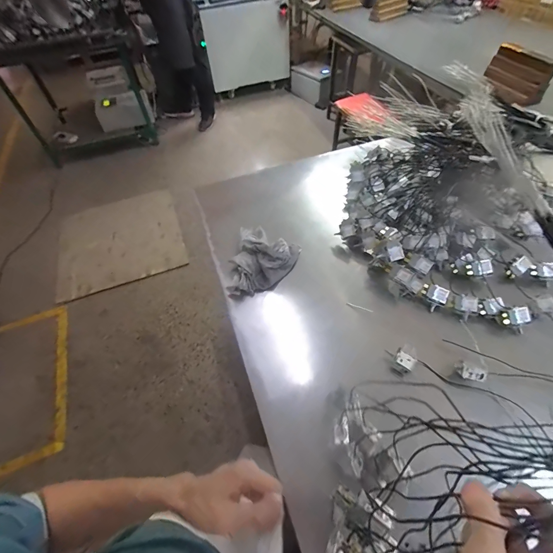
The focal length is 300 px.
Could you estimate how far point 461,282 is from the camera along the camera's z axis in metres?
0.706

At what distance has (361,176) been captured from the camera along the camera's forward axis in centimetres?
86.4

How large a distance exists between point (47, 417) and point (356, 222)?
1438 millimetres

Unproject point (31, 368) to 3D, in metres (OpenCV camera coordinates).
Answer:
(-1.114, 0.418, 1.377)

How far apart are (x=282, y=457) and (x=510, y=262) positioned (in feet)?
2.152

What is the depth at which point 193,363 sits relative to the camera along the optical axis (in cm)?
137.4

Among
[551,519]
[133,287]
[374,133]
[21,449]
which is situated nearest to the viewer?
[551,519]

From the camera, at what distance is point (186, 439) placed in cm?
122.7

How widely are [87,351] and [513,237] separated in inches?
65.82

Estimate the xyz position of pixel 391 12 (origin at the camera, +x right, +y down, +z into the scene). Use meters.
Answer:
(0.727, -1.671, 1.919)

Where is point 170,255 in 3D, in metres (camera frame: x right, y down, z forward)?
(-0.617, -0.123, 1.773)

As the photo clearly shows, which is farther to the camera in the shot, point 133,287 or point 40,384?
point 133,287

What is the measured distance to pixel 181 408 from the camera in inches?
51.01

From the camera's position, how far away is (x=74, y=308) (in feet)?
5.093

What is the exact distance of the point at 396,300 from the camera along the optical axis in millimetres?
699

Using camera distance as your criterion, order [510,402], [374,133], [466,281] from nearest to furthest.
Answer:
[510,402], [466,281], [374,133]

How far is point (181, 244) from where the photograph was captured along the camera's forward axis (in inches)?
72.73

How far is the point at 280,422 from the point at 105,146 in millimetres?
2546

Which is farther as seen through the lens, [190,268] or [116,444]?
[190,268]

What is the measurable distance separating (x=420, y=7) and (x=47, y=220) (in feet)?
9.180

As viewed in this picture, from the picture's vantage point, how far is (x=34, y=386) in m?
1.327

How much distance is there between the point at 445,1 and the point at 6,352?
126.64 inches
